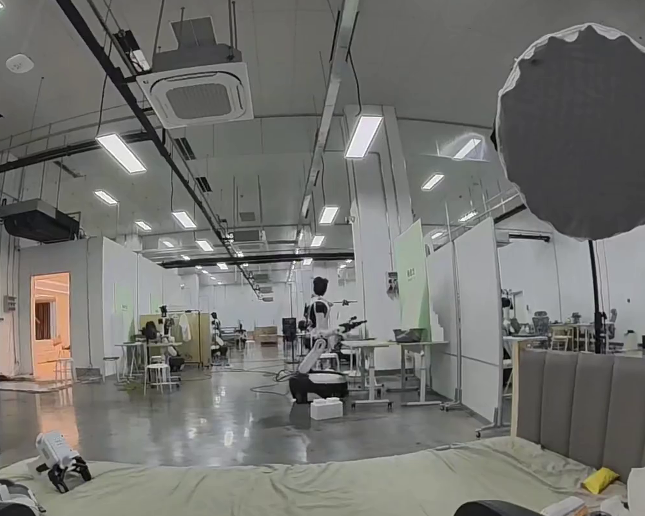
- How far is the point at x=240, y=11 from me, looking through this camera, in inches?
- 175.8 in.
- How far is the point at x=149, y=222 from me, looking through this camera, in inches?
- 304.5 in.
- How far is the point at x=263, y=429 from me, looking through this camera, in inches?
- 127.7 in.
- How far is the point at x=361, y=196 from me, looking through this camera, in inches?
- 272.9 in.
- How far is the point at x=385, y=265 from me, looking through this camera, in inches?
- 258.6 in.
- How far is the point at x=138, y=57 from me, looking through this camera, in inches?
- 183.4 in.
